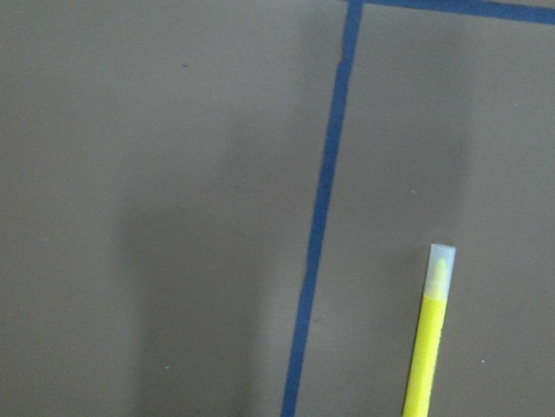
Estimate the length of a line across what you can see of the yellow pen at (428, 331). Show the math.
Real size ≈ 1.6 cm
Endpoints: (417, 329), (440, 333)
Size in the image = √((440 − 417)² + (333 − 329)²) = 23 px
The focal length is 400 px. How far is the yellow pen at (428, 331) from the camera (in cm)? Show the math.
Distance = focal length × real size ÷ size in the image = 400 × 1.6 ÷ 23 = 27.8 cm
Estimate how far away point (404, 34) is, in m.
0.27
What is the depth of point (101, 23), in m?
0.28
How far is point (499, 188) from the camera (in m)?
0.27
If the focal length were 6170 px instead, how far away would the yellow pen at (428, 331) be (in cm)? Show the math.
Distance = focal length × real size ÷ size in the image = 6170 × 1.6 ÷ 23 = 429.2 cm
